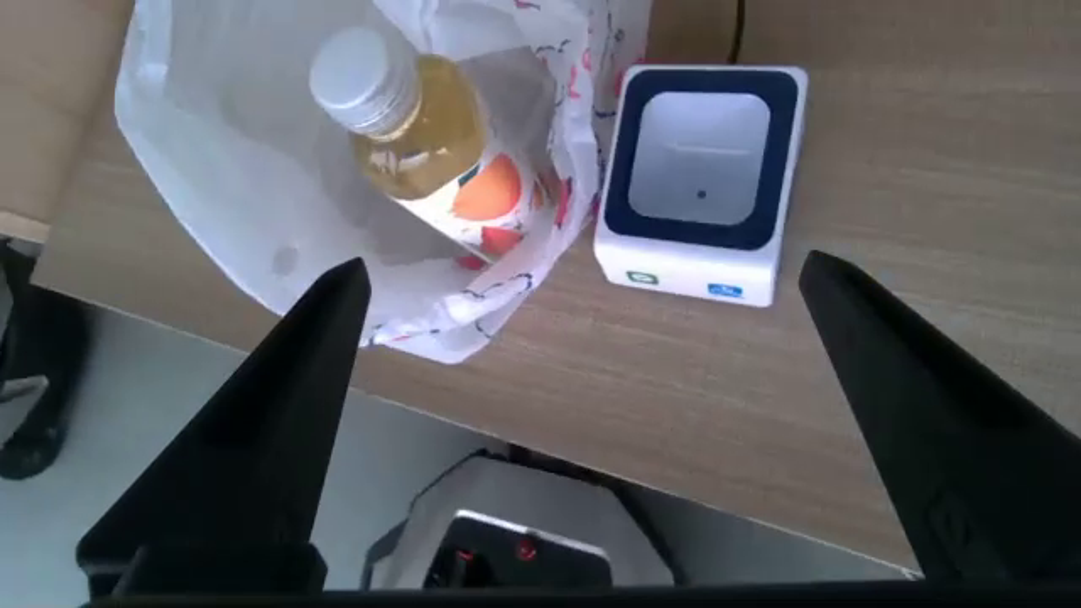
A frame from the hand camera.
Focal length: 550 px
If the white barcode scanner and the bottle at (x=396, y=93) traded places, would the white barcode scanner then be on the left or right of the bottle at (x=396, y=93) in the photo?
Left
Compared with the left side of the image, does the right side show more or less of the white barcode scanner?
More
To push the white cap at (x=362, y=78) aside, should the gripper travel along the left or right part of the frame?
Left
